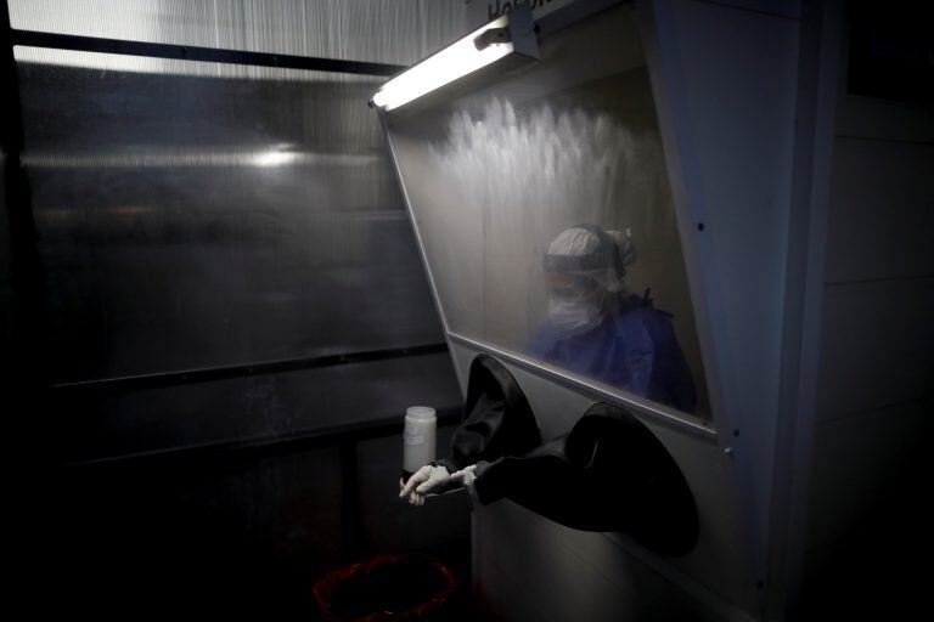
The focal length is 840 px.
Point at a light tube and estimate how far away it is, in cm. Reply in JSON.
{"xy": [443, 67], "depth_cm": 214.0}
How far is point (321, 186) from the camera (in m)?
3.02
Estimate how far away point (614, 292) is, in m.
2.02
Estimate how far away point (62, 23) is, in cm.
261.2
